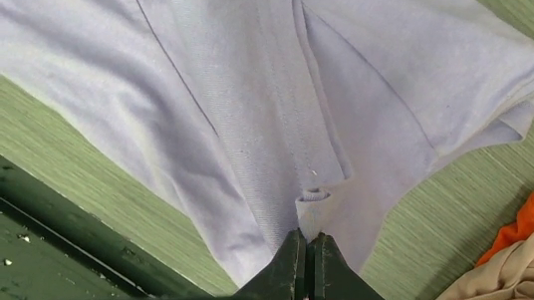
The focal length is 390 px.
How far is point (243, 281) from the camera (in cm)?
29.6
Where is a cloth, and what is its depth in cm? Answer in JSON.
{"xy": [280, 94], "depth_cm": 19.0}
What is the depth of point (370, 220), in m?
0.242
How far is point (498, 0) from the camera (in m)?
0.242
